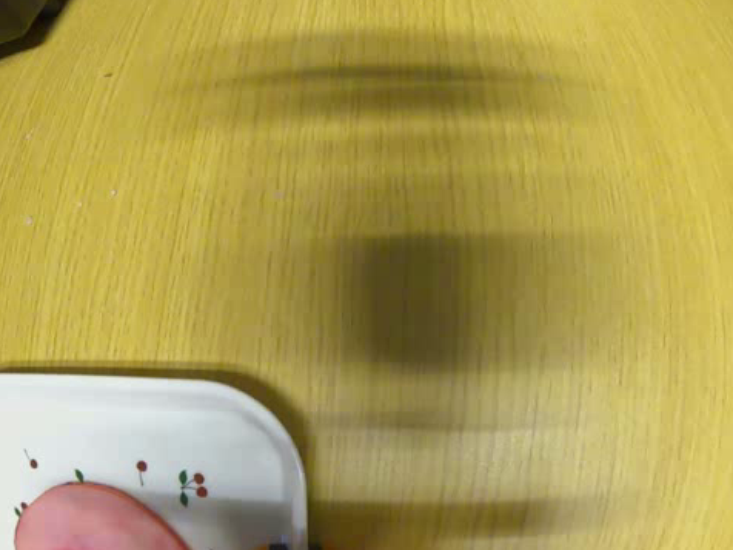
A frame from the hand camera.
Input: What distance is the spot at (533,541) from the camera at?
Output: 0.126 m
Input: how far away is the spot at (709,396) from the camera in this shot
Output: 0.130 m
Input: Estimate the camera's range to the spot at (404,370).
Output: 0.144 m
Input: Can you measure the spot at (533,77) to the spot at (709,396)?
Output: 0.135 m
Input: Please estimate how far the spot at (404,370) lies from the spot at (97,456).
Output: 0.108 m
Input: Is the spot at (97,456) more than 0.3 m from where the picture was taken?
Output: No
